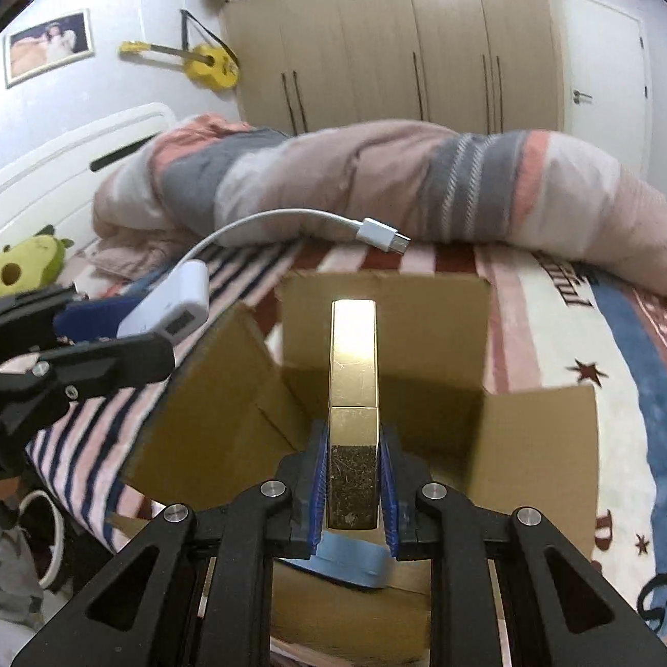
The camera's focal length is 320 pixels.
need width of the long gold bar-shaped box near (x=352, y=373)
Use mm. No need to be exact. Use a full sentence.
The width across the long gold bar-shaped box near (x=352, y=373) works out to 17 millimetres.
I need the actual distance from the cardboard box near (x=235, y=413) to the long gold bar-shaped box near (x=352, y=373), not the on-screen one. Use mm. No need to be exact. Use a full sentence.
The cardboard box near (x=235, y=413) and the long gold bar-shaped box near (x=352, y=373) sit about 116 millimetres from each other.
please estimate depth for the cardboard box near (x=235, y=413)
Use mm. No need to be exact. Use a full sentence.
The cardboard box near (x=235, y=413) has a depth from the camera of 197 millimetres.
Camera-to-long gold bar-shaped box near (x=352, y=373) range, in mm? No need to be exact. Use a full sentence.
In this image, the depth of the long gold bar-shaped box near (x=352, y=373) is roughly 116 millimetres.
